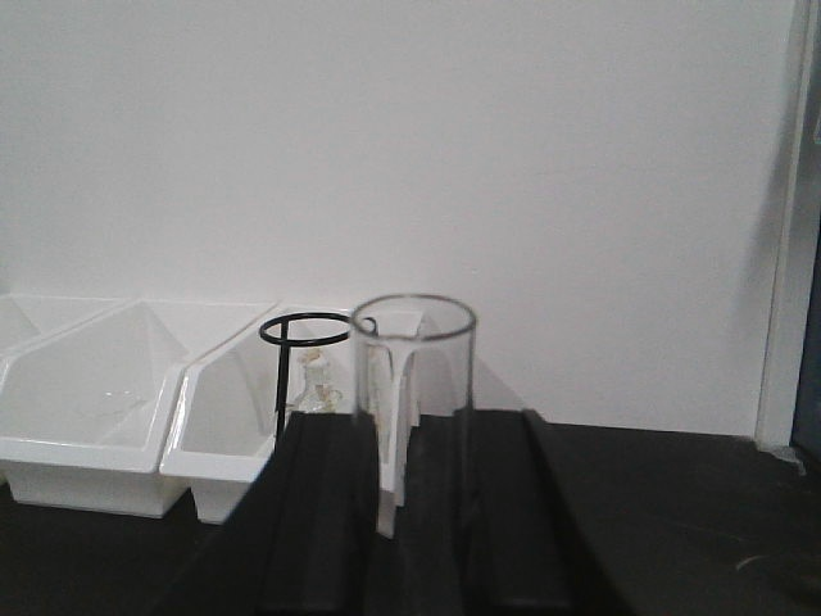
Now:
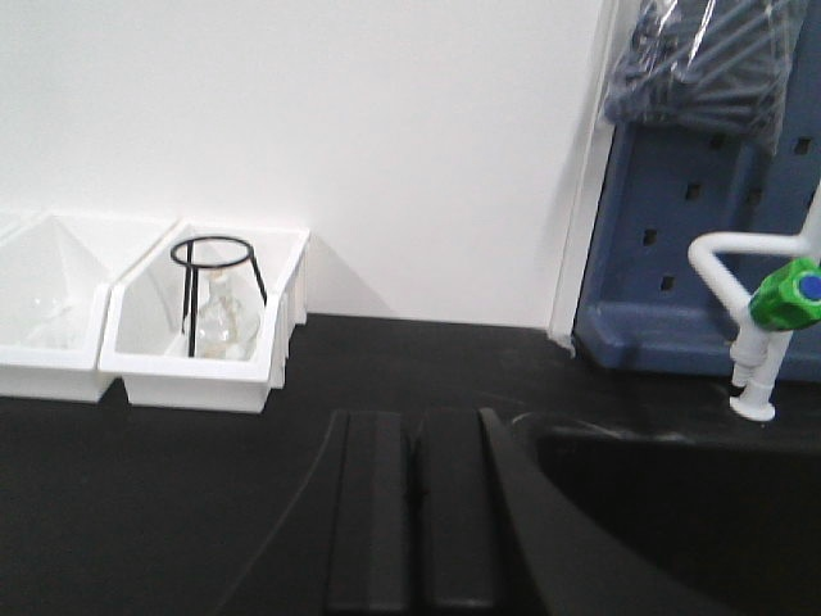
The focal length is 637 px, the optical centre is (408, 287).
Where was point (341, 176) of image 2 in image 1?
[465, 241]
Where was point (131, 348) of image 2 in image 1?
[204, 447]
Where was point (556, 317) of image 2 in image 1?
[764, 421]
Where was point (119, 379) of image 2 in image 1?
[189, 488]
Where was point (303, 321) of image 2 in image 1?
[417, 423]
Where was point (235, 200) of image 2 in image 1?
[340, 277]
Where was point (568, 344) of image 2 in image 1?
[791, 457]
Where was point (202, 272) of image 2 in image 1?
[295, 352]
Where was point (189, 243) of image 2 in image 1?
[283, 320]
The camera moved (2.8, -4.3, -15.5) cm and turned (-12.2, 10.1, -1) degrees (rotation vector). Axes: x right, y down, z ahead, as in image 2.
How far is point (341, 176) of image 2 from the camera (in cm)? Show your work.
Match in image 1: (465, 241)
Lens distortion: small
Corrected for the turn = (465, 241) rotated by (12.2, -10.1, 1) degrees = (354, 100)
Disparity in y = 100 - 176 = -76 px
Pixels from centre = 100 - 287 = -187 px
Depth = (focal length * move down - pixels from centre * move ahead) / disparity = (637 * (-4.3) - (-187) * (-15.5)) / (-76) = (-2739.1 - 2898.5) / (-76) = -5637.6 / (-76) = 74.2 cm
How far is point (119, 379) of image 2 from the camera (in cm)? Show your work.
Match in image 1: (189, 488)
Lens distortion: small
Corrected for the turn = (189, 488) rotated by (12.2, -10.1, 1) degrees = (64, 351)
Disparity in x = 64 - 119 = -55 px
Pixels from centre = 64 - 408 = -344 px
Depth = (focal length * move right - pixels from centre * move ahead) / disparity = (637 * 2.8 - (-344) * (-15.5)) / (-55) = (1783.6 - 5332) / (-55) = -3548.4 / (-55) = 64.5 cm
